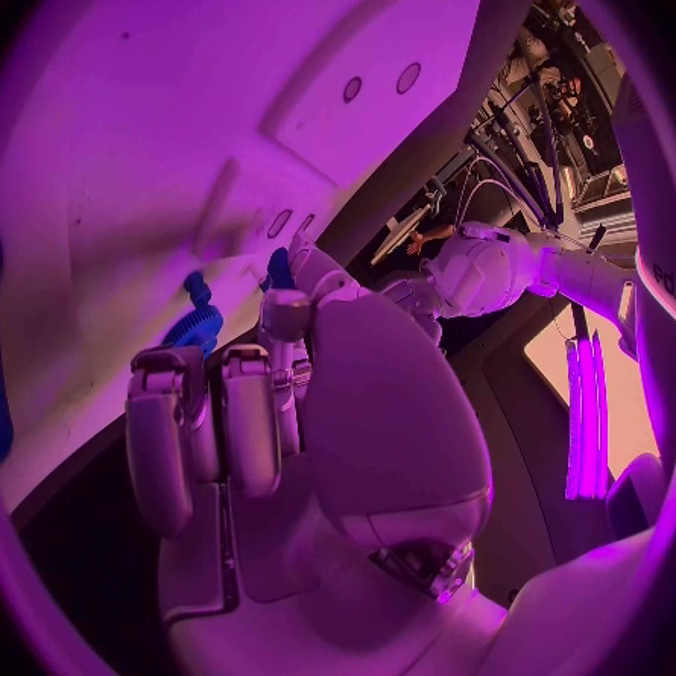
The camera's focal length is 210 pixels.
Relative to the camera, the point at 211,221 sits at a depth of 8.4 centimetres.
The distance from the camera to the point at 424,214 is 126.3 centimetres.
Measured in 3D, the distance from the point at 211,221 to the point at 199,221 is 0.7 centimetres.
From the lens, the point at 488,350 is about 224.3 centimetres away.
